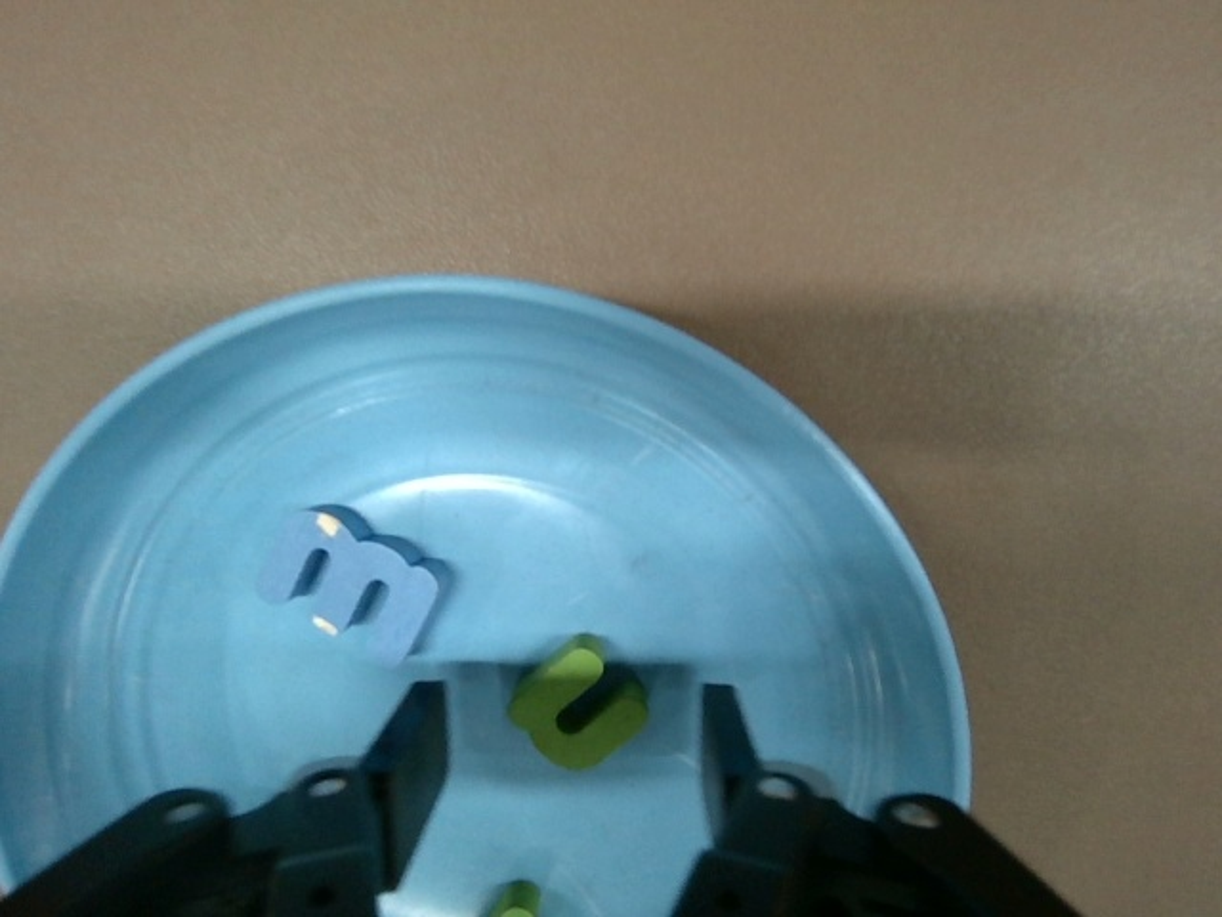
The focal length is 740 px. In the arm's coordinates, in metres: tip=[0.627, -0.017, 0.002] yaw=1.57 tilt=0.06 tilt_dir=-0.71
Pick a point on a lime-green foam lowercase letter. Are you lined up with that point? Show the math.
Lime-green foam lowercase letter: at (579, 703)
Spot straight below the gripper: (570, 746)
Gap right in the image ≈ 0.002 m
Gap up in the image ≈ 0.011 m
Image right, in the arm's axes = (cos(yaw), sin(yaw)) = (cos(1.57), sin(1.57)) = (0.001, 1.000)
Image up, in the arm's axes = (-sin(yaw), cos(yaw)) = (-1.000, 0.001)
Move = gap right × image right + gap up × image up = 0.002 × (0.001, 1.000) + 0.011 × (-1.000, 0.001) = (-0.011, 0.002) m
Goal = tip + move = (0.627, -0.017) + (-0.011, 0.002) = (0.616, -0.015) m
Length of the move = √((-0.011)² + 0.002²) = 0.011 m
Lined up (within 0.02 m)? 0.011 < 0.02, so yes
